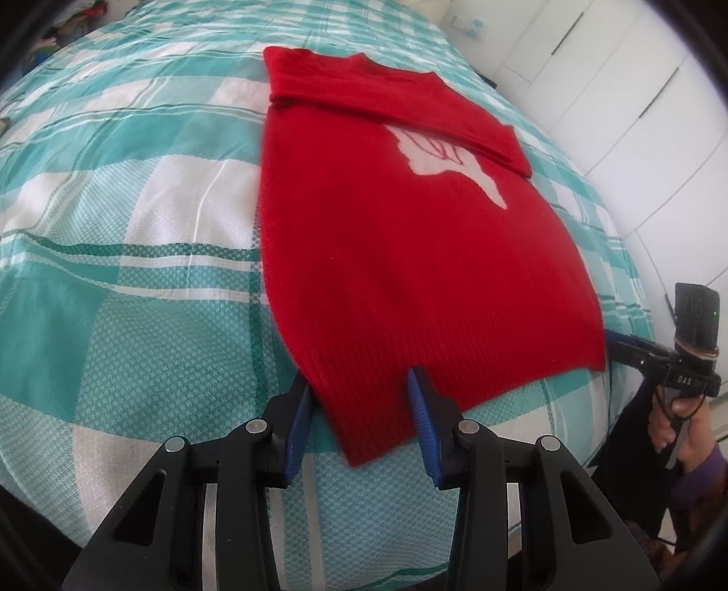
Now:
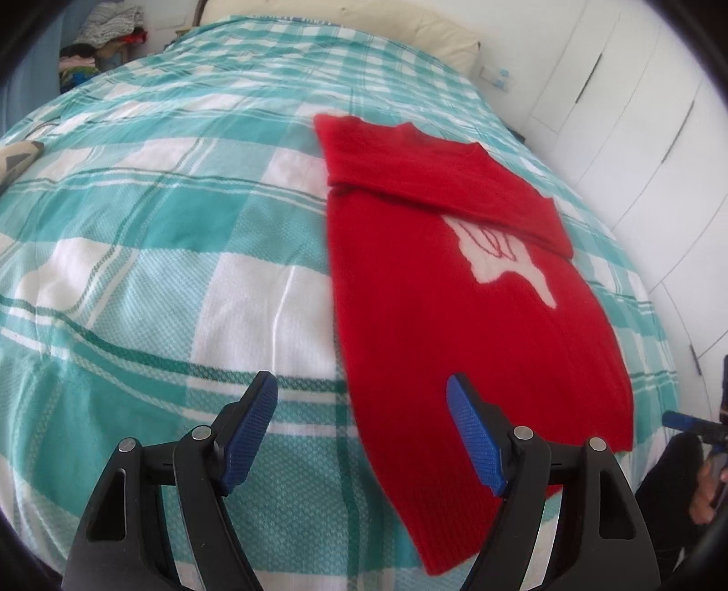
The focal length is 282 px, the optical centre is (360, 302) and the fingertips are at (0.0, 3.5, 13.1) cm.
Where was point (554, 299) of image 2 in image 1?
[505, 202]
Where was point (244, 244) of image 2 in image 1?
[183, 147]
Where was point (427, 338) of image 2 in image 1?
[353, 212]
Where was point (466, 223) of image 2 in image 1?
[410, 132]
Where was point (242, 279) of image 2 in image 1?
[177, 172]
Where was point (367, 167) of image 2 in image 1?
[310, 85]
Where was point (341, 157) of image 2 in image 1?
[284, 78]
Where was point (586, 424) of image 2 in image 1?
[543, 325]
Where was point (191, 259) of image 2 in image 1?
[136, 165]
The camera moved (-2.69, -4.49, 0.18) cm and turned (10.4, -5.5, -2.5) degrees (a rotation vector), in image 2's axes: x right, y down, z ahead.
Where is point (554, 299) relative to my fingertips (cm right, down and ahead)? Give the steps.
Match in image 1: (505, 202)
Lens distortion: too large to triangulate
Estimated depth: about 23.8 cm
Right of the camera: about 19.9 cm
Down from the camera: about -0.3 cm
From the fingertips = (right, down, depth) - fingertips = (19.9, -0.3, 23.8) - (0.0, 3.5, 13.1) = (19.9, -3.8, 10.7) cm
Between the fingers? no
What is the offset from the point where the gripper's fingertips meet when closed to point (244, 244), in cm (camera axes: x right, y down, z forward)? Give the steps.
Match in image 1: (183, 147)
Lens distortion: too large to triangulate
Estimated depth: about 17.3 cm
Right of the camera: about -7.7 cm
Down from the camera: about -3.9 cm
From the fingertips = (right, down, depth) - fingertips = (-7.7, -3.9, 17.3) - (0.0, 3.5, 13.1) = (-7.7, -7.4, 4.2) cm
Between the fingers? no
